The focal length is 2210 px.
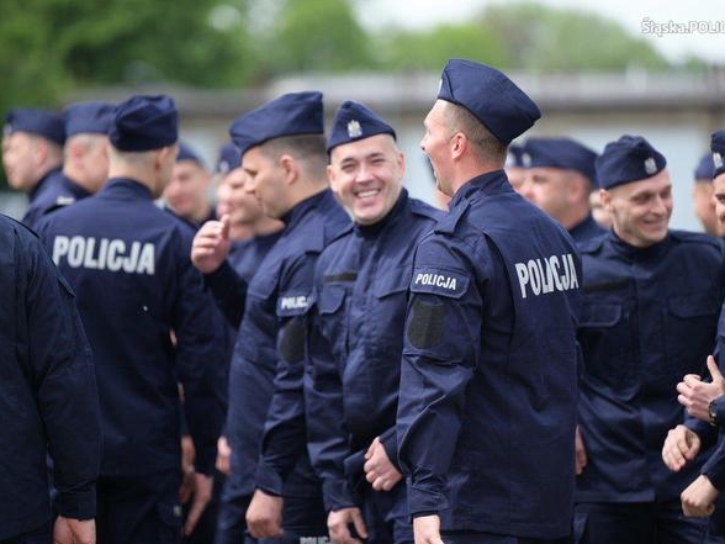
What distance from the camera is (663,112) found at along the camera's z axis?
53269mm

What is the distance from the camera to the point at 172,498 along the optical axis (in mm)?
11440

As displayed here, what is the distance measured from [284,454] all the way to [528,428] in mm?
2201

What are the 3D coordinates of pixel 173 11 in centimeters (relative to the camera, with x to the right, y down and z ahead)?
(-675, -928, 7893)

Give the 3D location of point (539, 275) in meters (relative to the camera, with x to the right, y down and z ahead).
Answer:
(0.66, 0.01, 8.30)

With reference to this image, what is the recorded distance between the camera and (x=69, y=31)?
73.4 metres

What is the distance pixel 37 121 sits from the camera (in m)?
16.8

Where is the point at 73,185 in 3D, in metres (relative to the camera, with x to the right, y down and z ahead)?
(-1.93, -0.58, 14.77)

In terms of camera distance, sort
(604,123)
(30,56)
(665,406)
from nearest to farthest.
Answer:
(665,406) → (30,56) → (604,123)

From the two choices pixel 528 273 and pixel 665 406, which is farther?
pixel 665 406

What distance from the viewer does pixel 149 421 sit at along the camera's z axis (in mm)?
11289

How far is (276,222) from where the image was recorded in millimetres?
13553

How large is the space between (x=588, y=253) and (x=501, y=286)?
3340 mm

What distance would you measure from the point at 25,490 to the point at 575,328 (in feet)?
7.26

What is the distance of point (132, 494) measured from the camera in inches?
443

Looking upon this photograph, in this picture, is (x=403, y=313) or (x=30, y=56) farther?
(x=30, y=56)

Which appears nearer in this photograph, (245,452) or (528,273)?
(528,273)

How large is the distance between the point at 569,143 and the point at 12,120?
488cm

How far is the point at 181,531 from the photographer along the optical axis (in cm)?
1248

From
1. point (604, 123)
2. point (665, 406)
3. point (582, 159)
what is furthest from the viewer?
point (604, 123)

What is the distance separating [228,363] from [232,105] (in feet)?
164

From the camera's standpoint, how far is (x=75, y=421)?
864 cm

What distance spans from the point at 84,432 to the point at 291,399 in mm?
1689
